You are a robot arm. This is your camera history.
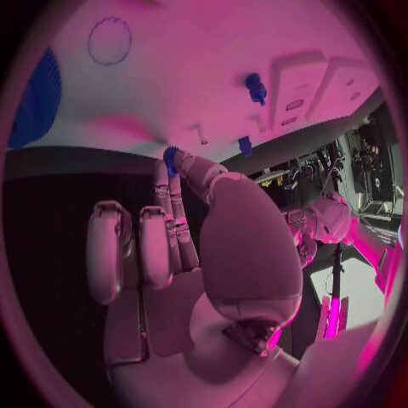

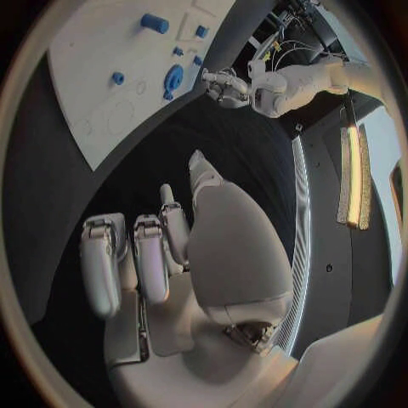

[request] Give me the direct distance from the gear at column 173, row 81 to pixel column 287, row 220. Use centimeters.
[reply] 149.9 centimetres
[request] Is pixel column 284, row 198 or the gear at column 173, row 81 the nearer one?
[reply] the gear at column 173, row 81
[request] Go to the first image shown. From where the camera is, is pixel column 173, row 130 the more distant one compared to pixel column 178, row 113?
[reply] yes
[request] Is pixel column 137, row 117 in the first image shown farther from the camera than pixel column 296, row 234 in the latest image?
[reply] no
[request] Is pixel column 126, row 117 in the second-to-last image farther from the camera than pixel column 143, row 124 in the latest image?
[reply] no
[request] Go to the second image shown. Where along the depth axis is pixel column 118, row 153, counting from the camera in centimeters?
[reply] 24.4 centimetres
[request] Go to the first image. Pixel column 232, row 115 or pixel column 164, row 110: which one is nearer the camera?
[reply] pixel column 164, row 110
